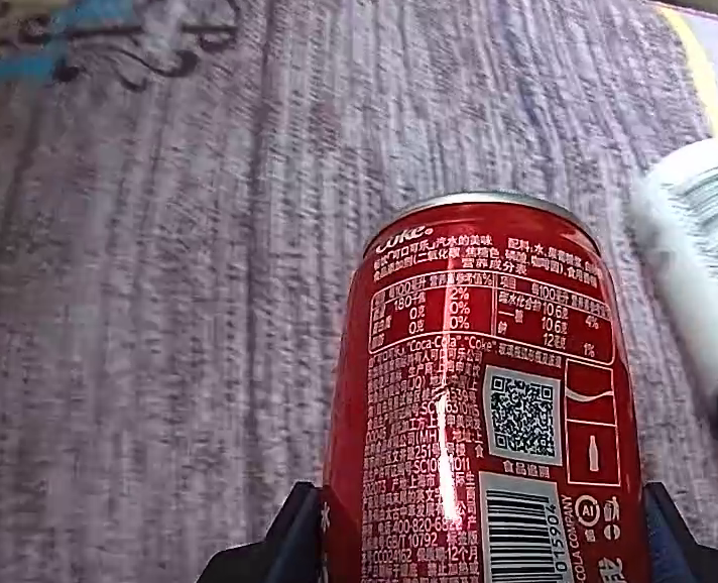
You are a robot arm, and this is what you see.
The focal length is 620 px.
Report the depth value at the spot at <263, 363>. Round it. 0.16m
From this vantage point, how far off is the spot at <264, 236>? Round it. 0.17m
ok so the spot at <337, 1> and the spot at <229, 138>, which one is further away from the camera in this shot The spot at <337, 1>
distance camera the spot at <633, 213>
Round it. 0.18m
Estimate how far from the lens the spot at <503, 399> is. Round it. 0.10m
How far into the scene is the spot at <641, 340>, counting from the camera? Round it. 0.17m
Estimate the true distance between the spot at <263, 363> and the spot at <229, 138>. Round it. 0.07m
